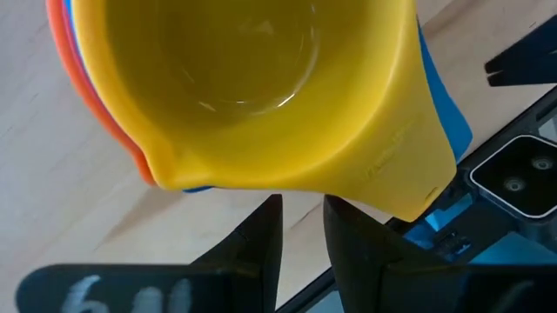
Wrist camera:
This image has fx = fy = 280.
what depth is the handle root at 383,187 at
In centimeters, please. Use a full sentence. The image puts the handle root at 383,187 at a depth of 9.3 centimeters.
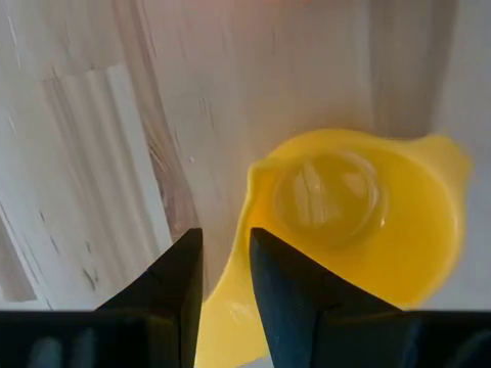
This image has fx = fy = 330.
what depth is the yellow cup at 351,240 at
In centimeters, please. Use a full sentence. The image puts the yellow cup at 351,240 at a depth of 14.5 centimeters.
